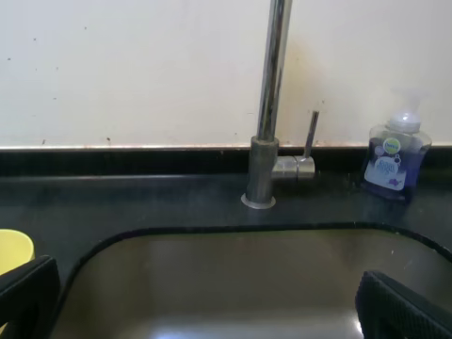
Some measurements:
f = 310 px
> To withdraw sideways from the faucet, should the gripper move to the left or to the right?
left
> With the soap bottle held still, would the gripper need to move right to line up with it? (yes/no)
yes
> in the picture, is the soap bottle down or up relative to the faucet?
down
